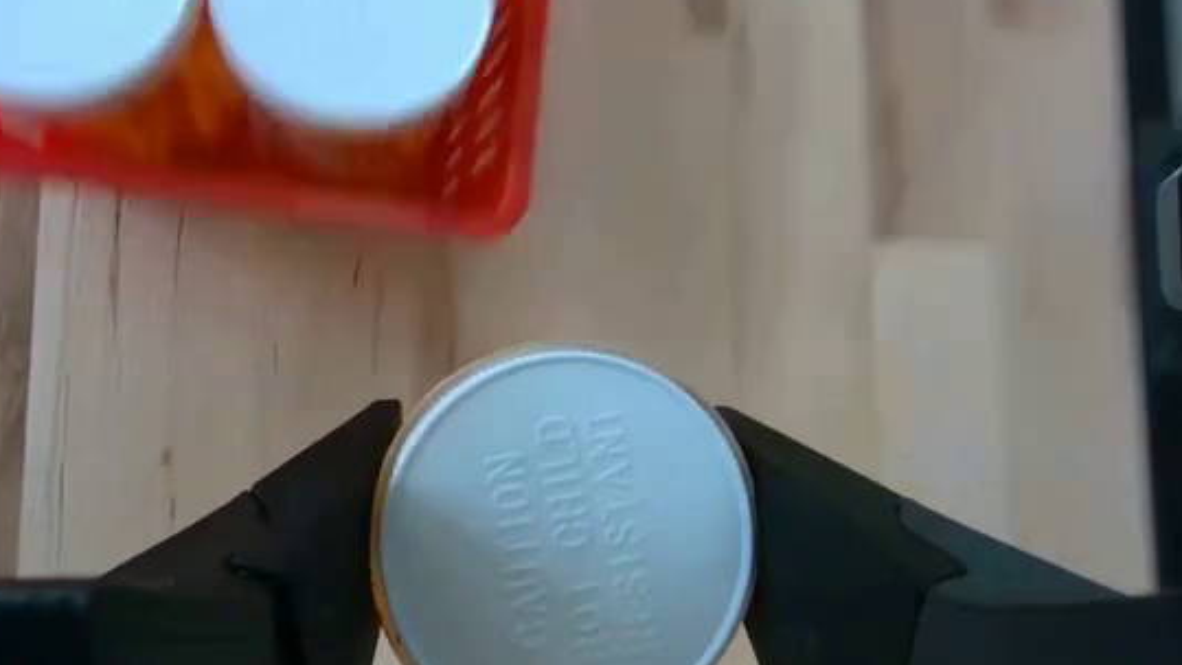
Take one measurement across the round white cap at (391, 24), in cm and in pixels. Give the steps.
Physical span ≈ 4.3 cm
Edges: (216, 24), (490, 24)
Apparent span = 490 − 216 = 274 px
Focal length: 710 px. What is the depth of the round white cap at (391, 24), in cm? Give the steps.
Depth = focal length × physical span / apparent span = 710 × 4.3 / 274 = 11.1 cm
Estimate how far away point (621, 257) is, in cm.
19.0
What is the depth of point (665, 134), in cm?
19.5
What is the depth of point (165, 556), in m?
0.061
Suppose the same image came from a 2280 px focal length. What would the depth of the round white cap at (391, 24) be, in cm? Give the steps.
Depth = focal length × physical span / apparent span = 2280 × 4.3 / 274 = 35.8 cm
